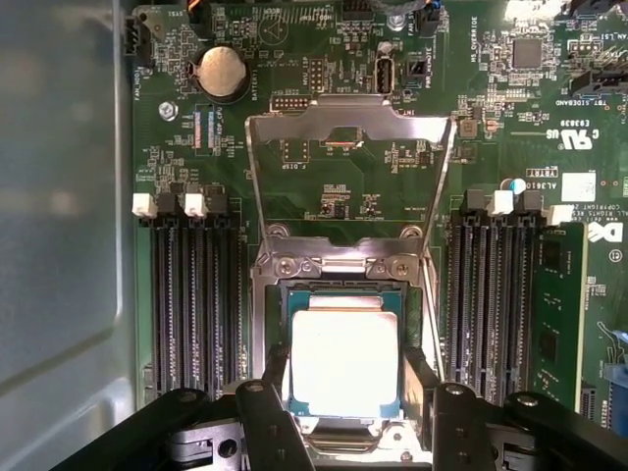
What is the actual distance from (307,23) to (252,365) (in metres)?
0.14

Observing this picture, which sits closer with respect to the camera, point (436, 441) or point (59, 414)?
point (436, 441)

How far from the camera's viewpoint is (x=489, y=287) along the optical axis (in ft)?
0.51

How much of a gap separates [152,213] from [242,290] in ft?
0.16

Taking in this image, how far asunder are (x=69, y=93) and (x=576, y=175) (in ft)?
0.63

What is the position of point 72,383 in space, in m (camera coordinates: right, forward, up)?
(-0.084, 0.133, -0.050)

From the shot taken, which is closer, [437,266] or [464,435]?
[464,435]

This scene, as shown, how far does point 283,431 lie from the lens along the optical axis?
0.09m

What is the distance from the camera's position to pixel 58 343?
12.6 centimetres

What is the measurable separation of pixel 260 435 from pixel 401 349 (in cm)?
8.6

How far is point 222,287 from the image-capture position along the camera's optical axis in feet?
0.53

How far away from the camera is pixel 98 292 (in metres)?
0.15

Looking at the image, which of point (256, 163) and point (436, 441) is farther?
point (256, 163)

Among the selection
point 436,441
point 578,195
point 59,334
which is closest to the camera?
point 436,441

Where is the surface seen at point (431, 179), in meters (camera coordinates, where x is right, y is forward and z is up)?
(0.047, 0.158, 0.025)

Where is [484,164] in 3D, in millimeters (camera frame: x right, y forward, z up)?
(69, 156, 31)

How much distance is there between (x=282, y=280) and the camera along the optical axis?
160 millimetres

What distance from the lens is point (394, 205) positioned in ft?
0.52

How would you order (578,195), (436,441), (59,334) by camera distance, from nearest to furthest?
(436,441), (59,334), (578,195)

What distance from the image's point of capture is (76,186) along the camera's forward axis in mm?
133

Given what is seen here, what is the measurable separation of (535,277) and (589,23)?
0.10 metres

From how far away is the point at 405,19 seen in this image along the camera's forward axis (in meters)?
0.15

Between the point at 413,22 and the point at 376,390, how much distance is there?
0.15 metres
